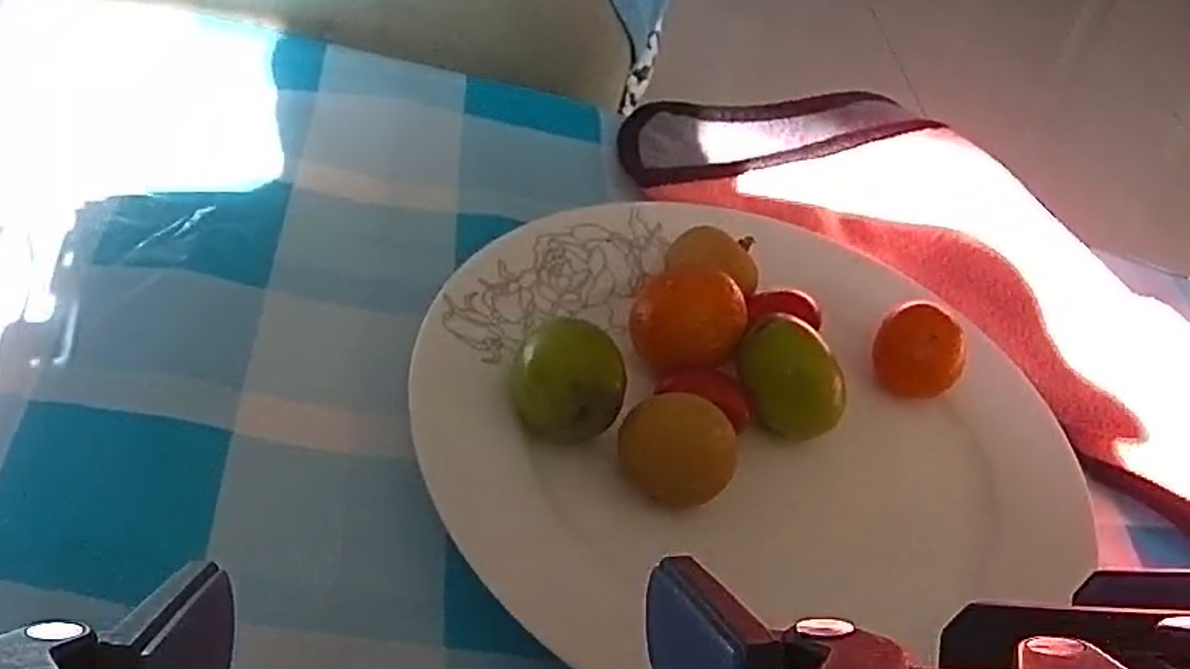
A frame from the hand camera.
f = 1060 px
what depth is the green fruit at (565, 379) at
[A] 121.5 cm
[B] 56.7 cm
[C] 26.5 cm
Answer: C
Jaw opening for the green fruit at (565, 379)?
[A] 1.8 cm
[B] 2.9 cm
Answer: B
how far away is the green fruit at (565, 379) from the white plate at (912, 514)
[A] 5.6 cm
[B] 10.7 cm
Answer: B
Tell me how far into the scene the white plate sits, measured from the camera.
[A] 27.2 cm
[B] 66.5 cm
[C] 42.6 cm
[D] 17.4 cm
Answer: A
